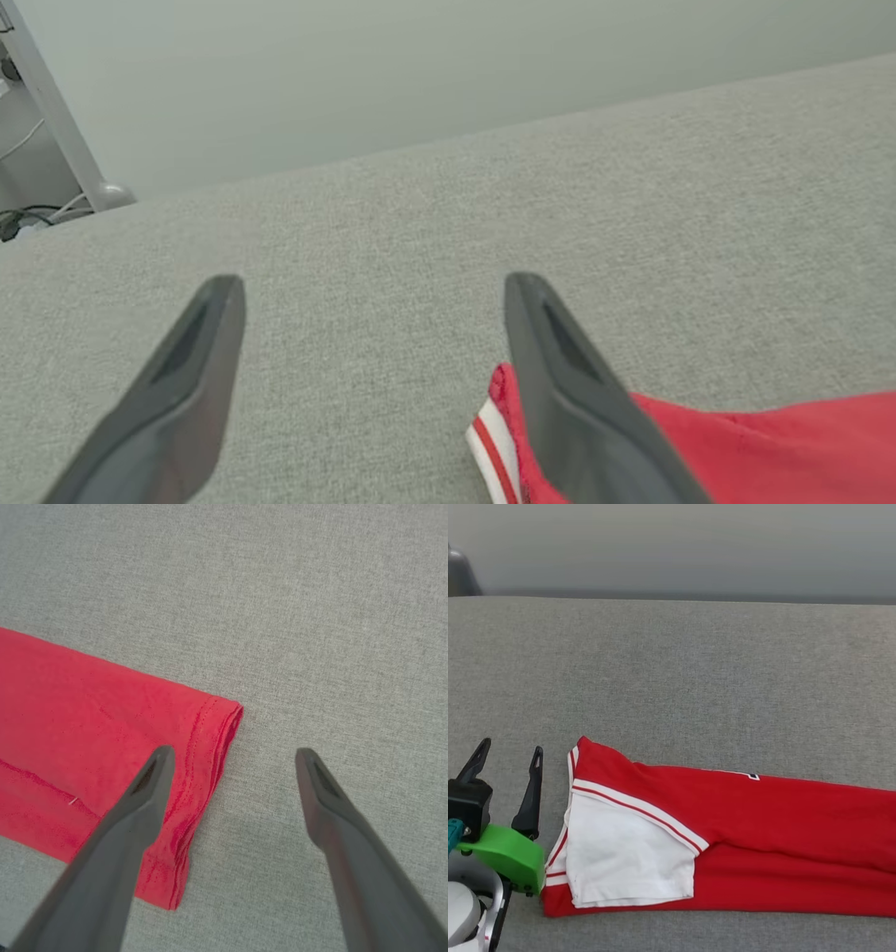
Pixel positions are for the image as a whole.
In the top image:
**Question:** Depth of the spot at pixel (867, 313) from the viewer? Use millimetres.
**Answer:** 279 mm

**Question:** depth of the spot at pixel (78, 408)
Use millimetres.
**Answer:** 282 mm

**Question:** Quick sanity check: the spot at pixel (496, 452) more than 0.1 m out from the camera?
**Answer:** yep

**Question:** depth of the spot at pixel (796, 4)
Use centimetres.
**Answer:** 66.0 cm

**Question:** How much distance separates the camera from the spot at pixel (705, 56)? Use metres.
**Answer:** 0.679 m

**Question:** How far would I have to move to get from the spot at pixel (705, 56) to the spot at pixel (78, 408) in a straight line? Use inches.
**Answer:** 24.9 in

